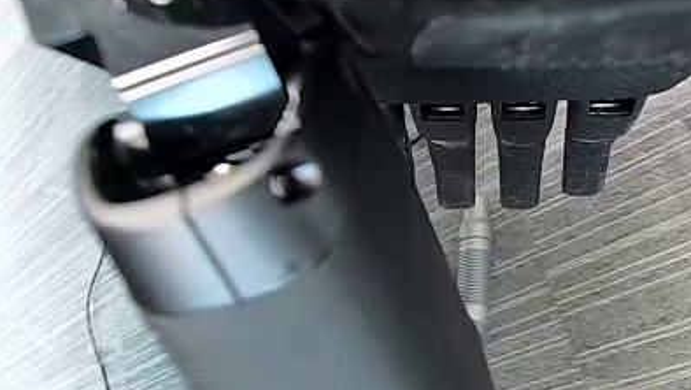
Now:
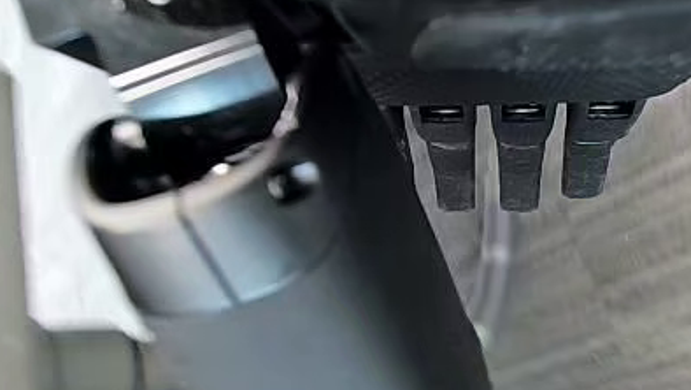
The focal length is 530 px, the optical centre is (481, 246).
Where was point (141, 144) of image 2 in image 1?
on the gripper
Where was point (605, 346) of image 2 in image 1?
out of view
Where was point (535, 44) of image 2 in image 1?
on the gripper
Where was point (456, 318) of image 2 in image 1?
on the gripper
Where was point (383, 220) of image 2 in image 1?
on the gripper
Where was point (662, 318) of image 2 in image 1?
out of view
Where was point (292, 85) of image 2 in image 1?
on the gripper
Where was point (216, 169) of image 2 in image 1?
on the gripper
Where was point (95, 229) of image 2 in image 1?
on the gripper
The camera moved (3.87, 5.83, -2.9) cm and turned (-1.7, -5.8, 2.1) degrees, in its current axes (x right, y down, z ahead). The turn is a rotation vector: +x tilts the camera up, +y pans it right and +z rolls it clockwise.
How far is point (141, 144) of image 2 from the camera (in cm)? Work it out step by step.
In image 1: it moves with the camera, so can't triangulate
Depth ≈ 5.4 cm
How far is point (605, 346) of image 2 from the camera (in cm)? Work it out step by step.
In image 1: out of view, so can't triangulate
Depth ≈ 69.8 cm
